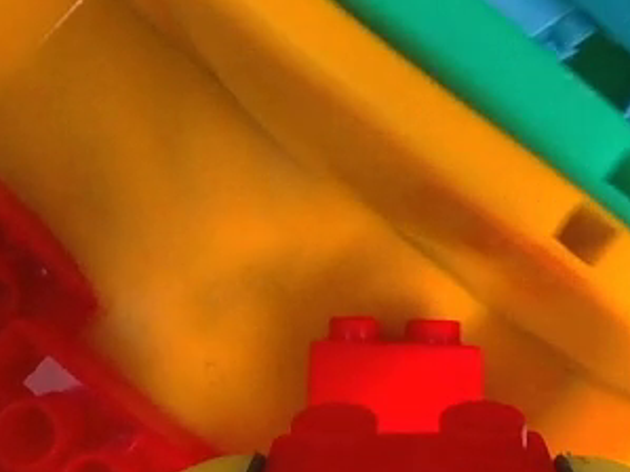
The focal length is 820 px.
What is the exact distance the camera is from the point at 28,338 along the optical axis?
6.48 inches

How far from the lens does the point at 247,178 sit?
0.613ft

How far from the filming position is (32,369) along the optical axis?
166mm

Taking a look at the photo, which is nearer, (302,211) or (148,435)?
(148,435)

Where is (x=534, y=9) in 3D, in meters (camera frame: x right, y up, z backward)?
(0.042, 0.044, -0.153)

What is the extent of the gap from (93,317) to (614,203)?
0.395 ft

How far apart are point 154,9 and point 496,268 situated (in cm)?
8.5

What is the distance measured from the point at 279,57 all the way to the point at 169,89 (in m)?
0.08

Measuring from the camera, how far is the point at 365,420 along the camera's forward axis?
9.1 centimetres

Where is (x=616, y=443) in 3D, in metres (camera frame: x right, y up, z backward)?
(0.054, -0.037, -0.143)

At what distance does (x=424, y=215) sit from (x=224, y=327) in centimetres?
6.2

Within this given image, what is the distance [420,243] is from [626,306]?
0.07 meters

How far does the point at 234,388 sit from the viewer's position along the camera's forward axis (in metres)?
0.18

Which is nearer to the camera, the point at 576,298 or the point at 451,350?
the point at 576,298

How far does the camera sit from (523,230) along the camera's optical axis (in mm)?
109

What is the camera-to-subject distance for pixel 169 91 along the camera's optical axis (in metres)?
0.19

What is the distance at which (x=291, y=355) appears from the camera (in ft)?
0.60

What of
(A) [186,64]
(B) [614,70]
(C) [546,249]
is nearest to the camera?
(C) [546,249]

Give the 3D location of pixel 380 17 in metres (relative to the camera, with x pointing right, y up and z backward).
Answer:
(0.009, 0.030, -0.111)

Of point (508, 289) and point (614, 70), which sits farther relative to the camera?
point (614, 70)

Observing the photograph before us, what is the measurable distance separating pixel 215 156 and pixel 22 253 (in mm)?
45

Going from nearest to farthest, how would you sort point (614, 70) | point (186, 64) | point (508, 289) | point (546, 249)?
point (546, 249)
point (508, 289)
point (614, 70)
point (186, 64)

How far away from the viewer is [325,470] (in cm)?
8.2
